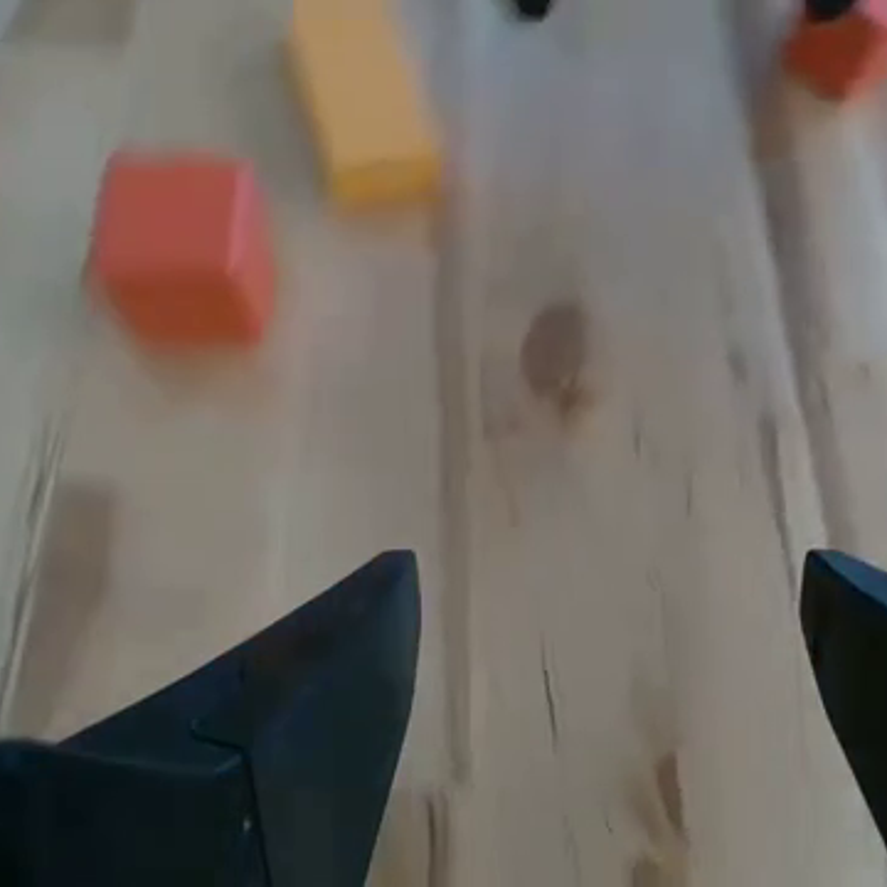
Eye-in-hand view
Along the tool axis, the yellow block at (x=363, y=102) sits beyond the tool tip by 5.1 inches.
Along the tool axis, the red block at (x=181, y=245) sits beyond the tool tip by 2.8 inches.
Centering the claw on the yellow block at (x=363, y=102) means moving it 2.3 inches to the left and 2.6 inches up.
The up/down offset of the red block at (x=181, y=245) from the tool axis, in the end effector's frame, is 1.5 inches up.
In the left-right direction, the red block at (x=181, y=245) is displaced from the claw by 3.4 inches to the left.
